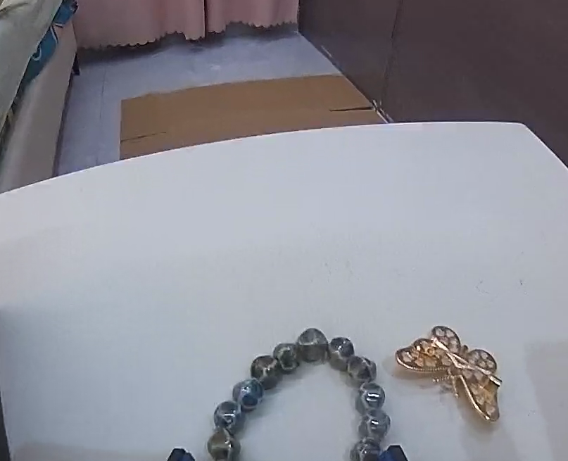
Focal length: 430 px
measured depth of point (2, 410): 0.117 metres
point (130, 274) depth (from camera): 0.163 metres
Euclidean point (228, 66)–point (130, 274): 1.329 metres
